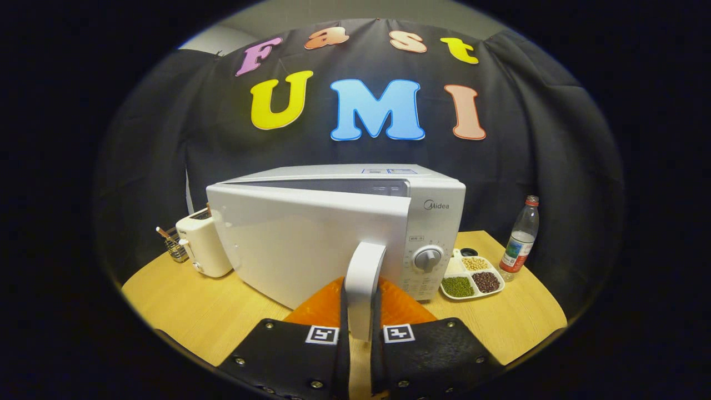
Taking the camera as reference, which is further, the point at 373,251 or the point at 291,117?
the point at 291,117

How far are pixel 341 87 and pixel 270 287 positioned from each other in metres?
0.744

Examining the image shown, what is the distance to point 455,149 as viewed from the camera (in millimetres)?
578

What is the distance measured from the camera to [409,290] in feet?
0.817

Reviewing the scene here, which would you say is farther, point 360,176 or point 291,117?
point 291,117

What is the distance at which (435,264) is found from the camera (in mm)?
218

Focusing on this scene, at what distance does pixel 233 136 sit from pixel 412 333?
2.985ft

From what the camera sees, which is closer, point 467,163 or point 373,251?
point 373,251

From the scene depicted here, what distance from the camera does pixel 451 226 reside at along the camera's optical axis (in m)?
0.201

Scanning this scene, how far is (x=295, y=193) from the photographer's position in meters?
0.139

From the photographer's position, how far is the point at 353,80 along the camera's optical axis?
1.764 ft

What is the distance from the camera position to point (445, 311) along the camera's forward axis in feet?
0.787

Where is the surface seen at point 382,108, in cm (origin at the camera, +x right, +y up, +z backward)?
(8.0, 41.3, -56.8)

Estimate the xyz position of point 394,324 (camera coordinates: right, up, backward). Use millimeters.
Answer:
(17, -67, -72)

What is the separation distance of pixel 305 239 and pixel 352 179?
0.098 meters

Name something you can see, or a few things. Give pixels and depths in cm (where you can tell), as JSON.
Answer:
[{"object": "toaster", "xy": [203, 247]}, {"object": "microwave", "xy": [432, 222], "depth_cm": 20.0}, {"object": "water bottle", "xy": [520, 238]}, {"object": "wooden table", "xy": [222, 311]}]

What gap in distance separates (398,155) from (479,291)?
0.544m

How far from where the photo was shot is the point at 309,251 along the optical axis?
14.4 centimetres
